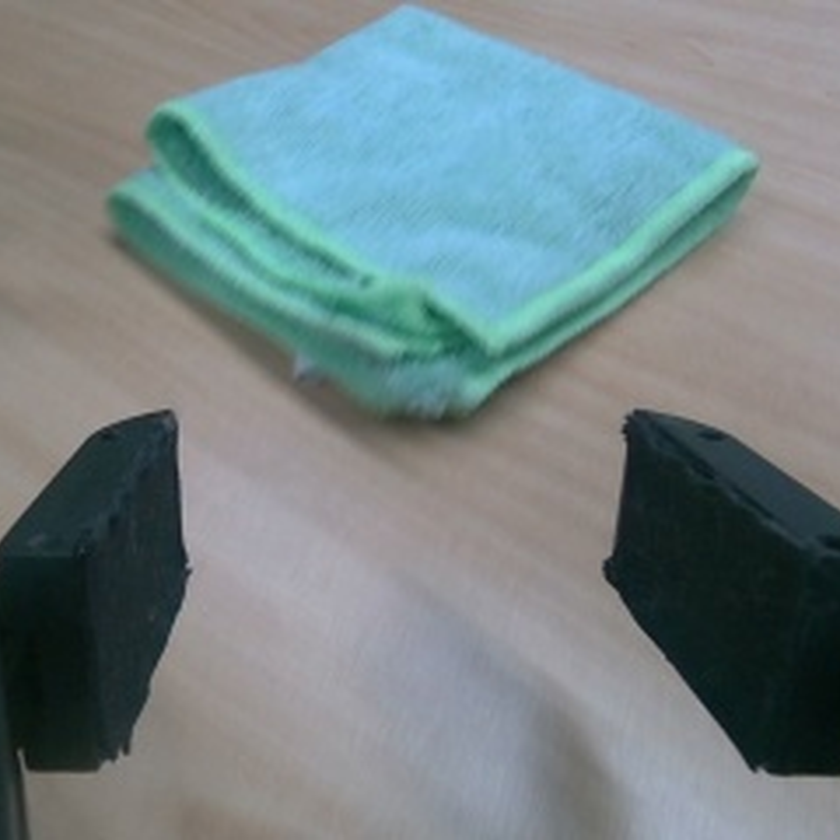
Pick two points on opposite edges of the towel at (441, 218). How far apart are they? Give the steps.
True size ≈ 13.1 cm
Edge pixels: (193, 94), (618, 307)
Size in the image = √((618 - 193)² + (307 - 94)²) = 475 px
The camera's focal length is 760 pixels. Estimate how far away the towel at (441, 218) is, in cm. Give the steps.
Distance = focal length × true size / size in the image = 760 × 13.1 / 475 = 21.0 cm
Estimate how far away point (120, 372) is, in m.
0.188
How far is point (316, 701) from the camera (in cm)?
13.2
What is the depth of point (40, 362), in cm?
19.3
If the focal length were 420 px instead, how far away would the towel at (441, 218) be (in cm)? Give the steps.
Distance = focal length × true size / size in the image = 420 × 13.1 / 475 = 11.6 cm
